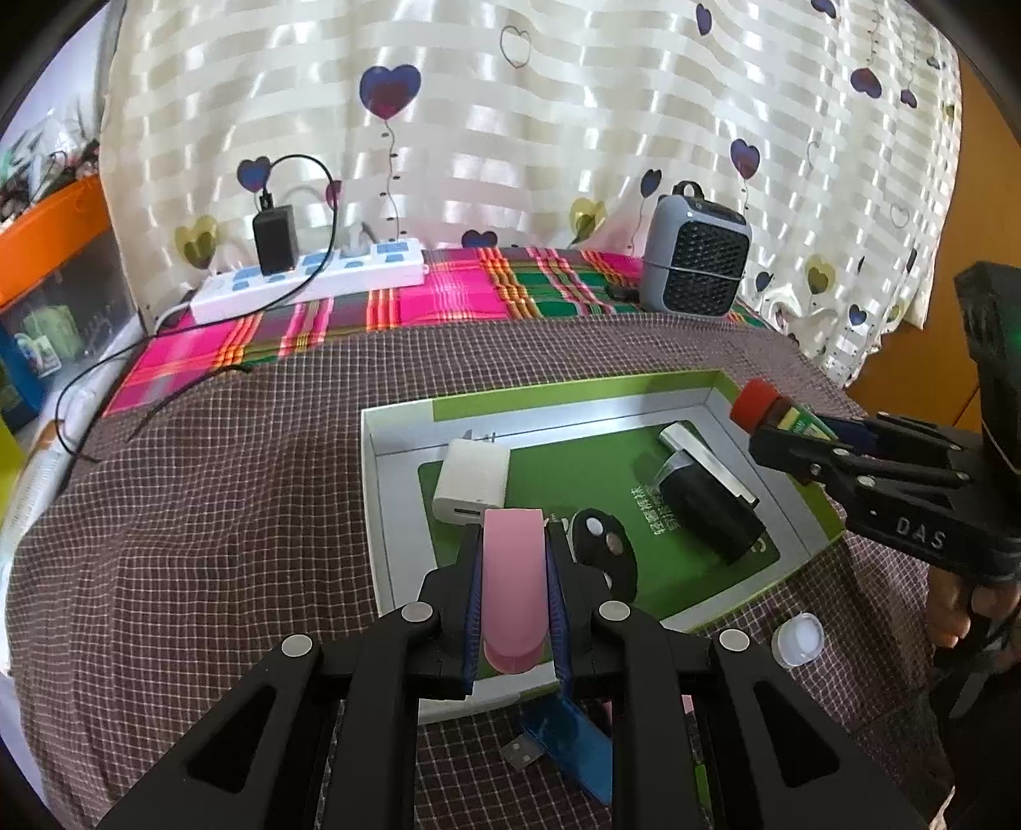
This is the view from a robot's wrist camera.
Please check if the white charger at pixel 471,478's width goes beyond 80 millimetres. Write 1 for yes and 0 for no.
0
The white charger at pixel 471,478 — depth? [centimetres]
18.3 centimetres
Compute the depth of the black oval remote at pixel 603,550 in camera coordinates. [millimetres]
158 millimetres
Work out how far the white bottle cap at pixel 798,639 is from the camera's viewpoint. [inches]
5.3 inches
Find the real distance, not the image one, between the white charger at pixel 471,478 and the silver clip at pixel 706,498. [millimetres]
117 millimetres
